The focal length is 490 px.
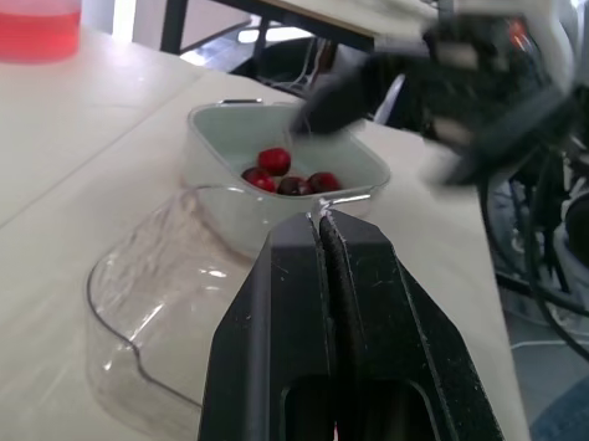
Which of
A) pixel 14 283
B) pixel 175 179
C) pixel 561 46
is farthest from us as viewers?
pixel 175 179

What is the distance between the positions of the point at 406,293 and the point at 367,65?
18.8 centimetres

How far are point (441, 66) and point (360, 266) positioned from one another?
0.184 meters

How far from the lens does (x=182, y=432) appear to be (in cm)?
26.1

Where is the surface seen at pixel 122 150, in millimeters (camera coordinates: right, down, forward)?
(-167, -67, 468)

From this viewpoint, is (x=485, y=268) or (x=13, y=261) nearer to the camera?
(x=13, y=261)

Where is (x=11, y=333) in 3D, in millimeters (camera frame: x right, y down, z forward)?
(-166, 67, 283)

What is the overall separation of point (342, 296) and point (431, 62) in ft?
0.629

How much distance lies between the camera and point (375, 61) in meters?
0.236

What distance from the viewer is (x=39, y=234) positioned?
0.350m

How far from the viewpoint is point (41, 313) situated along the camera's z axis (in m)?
0.299

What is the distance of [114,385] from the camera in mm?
272

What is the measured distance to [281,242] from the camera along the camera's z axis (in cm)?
7.8

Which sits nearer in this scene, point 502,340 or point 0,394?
point 0,394

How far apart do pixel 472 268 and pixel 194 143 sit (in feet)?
0.907

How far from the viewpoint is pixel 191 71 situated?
0.714 m

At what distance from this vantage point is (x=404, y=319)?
2.56 inches

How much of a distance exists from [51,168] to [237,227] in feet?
0.625

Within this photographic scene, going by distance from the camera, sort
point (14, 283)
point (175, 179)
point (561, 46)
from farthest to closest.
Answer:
point (175, 179)
point (14, 283)
point (561, 46)

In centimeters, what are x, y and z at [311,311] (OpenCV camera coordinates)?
(0.2, 1.2, 6.5)

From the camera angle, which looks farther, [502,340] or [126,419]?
[502,340]

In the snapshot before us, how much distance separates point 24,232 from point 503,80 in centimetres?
32.5

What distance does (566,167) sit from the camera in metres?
0.342
